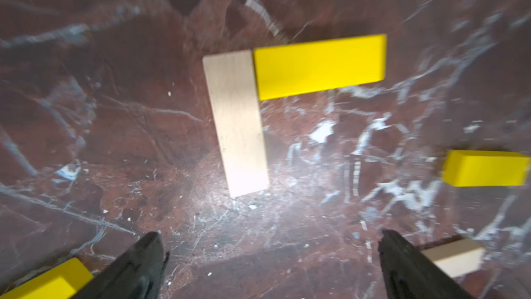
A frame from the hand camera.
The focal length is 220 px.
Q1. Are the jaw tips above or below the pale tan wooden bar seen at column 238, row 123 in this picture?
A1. below

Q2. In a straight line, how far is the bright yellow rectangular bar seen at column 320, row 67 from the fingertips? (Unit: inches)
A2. 4.0 in

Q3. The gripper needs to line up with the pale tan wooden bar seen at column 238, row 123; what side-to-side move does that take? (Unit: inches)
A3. 0.8 in to the left

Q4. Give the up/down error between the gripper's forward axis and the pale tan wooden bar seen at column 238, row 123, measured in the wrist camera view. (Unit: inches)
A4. 0.9 in up

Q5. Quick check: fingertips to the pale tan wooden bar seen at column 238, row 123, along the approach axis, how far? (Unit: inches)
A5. 2.4 in

